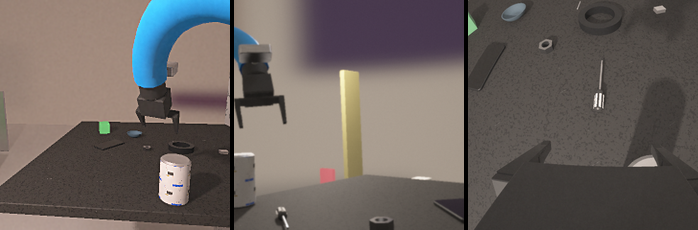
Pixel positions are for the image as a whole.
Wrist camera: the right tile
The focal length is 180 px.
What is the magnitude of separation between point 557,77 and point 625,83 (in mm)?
144

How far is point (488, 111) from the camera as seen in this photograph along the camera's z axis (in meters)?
0.39

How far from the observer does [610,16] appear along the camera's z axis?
442 mm

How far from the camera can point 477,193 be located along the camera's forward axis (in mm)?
319

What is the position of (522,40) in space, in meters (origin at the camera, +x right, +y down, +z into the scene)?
(-0.167, -0.197, 0.452)

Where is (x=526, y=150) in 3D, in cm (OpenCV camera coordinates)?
(-10.9, 6.7, 33.8)

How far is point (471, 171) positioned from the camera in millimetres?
338

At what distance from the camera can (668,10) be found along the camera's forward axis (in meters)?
0.43

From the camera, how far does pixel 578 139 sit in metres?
0.33

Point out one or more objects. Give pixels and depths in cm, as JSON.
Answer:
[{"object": "nut", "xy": [545, 44], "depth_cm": 42.1}, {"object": "block", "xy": [659, 9], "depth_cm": 41.7}, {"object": "phone", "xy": [484, 67], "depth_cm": 43.0}, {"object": "screwdriver", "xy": [599, 94], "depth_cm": 33.8}, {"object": "bowl", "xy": [514, 12], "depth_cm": 51.0}]

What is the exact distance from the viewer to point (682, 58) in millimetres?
363

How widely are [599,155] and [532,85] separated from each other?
0.21m

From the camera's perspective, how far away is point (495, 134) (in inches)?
14.18
